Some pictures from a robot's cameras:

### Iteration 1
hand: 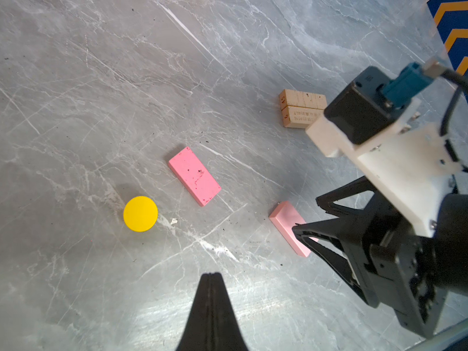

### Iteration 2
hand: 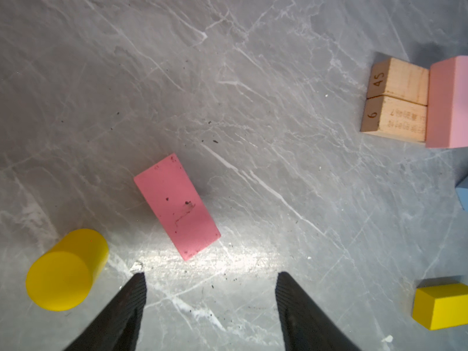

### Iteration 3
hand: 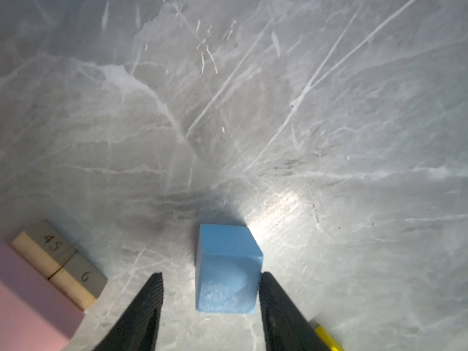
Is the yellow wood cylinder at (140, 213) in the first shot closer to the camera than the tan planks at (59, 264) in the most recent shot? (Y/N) N
